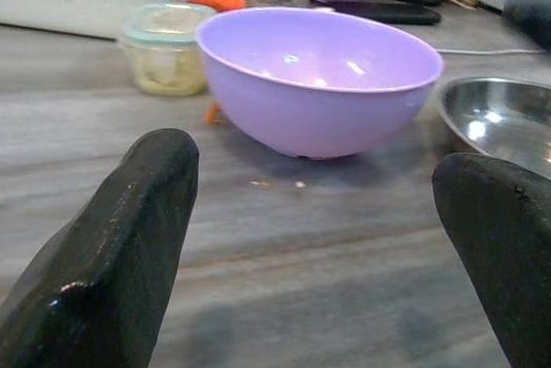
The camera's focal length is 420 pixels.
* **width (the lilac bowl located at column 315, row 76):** 11.3 centimeters
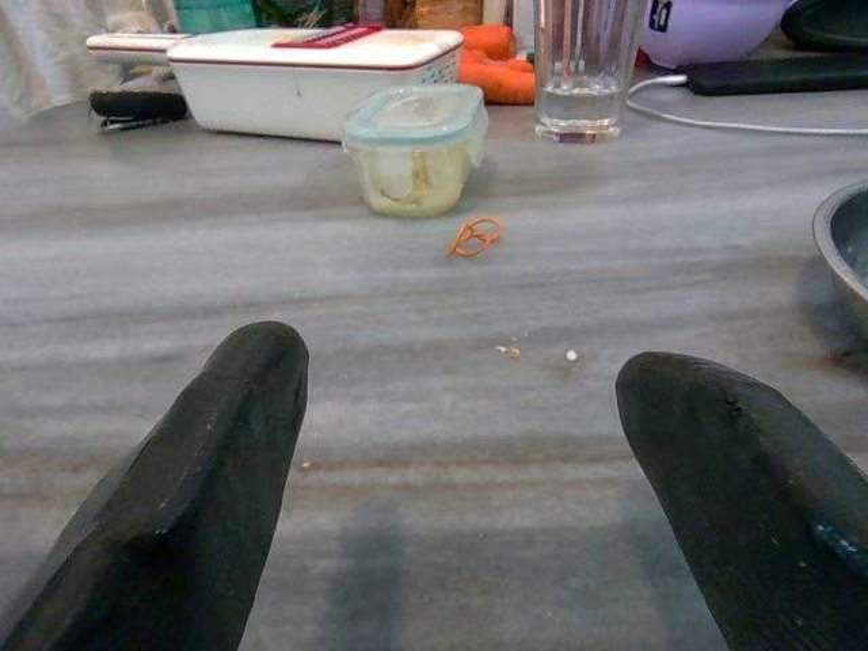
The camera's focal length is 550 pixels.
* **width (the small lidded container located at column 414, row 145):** 7.0 centimeters
